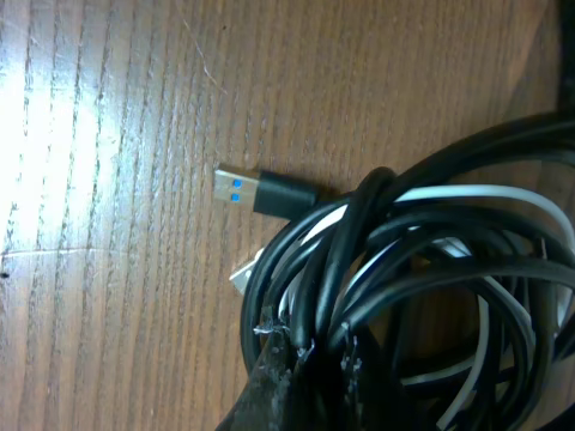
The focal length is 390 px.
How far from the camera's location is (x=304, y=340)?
8.9 cm

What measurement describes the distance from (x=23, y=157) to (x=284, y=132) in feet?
0.271

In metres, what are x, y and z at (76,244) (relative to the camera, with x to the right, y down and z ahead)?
(-0.069, 0.010, 0.130)

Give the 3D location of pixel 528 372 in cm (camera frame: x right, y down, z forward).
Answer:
(8.4, 5.5, 13.0)

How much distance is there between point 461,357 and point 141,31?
0.521 feet

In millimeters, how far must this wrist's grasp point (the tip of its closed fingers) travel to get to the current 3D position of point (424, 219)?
50

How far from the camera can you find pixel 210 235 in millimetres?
133

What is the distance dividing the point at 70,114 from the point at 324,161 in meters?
0.082

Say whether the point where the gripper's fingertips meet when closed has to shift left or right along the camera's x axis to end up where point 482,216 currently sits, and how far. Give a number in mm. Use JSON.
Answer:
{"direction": "right", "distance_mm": 53}

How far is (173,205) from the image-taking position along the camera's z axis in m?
0.131

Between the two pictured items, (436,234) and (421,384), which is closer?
(436,234)

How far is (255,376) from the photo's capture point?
73mm

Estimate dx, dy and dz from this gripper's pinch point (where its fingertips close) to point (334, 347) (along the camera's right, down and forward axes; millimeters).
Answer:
(5, -6, -10)

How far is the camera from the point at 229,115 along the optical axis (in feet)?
0.423

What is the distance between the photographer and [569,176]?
14.3 cm

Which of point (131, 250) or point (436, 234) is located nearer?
point (436, 234)

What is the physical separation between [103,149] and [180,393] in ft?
0.287

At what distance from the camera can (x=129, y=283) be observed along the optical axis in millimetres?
133

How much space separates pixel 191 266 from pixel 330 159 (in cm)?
6.0

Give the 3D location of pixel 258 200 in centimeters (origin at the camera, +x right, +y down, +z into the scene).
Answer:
(-1.0, -0.5, 13.2)

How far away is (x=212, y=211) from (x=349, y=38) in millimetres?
74

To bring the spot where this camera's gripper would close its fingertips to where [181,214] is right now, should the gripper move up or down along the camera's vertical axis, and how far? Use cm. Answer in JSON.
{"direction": "up", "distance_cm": 3.5}

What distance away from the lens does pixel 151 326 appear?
0.135 metres

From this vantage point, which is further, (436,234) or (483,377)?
(483,377)

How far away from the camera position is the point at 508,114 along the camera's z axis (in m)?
0.138
